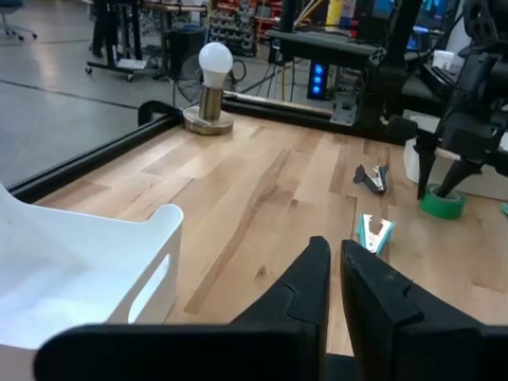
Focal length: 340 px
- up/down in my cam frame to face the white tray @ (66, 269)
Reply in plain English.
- Direction: down.
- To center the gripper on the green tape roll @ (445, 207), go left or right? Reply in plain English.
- From what I can see, right.
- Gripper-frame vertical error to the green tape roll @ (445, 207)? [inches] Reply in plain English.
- Shift 5.2 inches down.
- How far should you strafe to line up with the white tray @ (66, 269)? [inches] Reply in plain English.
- 9.2 inches left, more or less.
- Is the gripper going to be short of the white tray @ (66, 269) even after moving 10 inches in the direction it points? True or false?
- false
